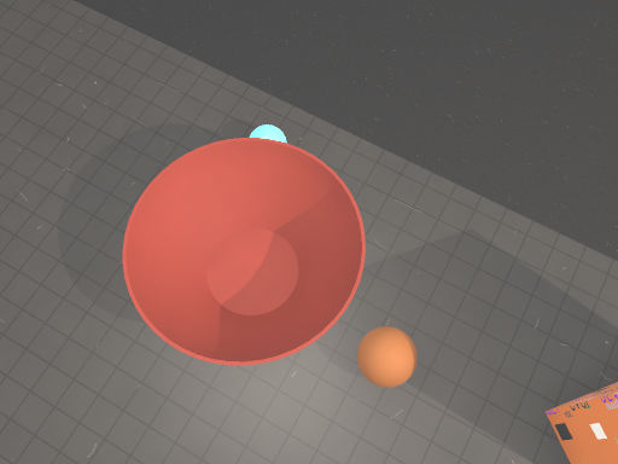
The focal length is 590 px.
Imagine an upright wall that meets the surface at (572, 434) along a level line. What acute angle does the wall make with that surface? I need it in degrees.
0
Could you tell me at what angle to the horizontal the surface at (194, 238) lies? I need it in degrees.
49
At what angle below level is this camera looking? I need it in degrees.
68
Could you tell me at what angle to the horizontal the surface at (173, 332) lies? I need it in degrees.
60
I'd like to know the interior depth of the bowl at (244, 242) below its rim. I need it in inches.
3
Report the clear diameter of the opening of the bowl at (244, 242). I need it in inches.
9
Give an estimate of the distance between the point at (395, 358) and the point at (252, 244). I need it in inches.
8
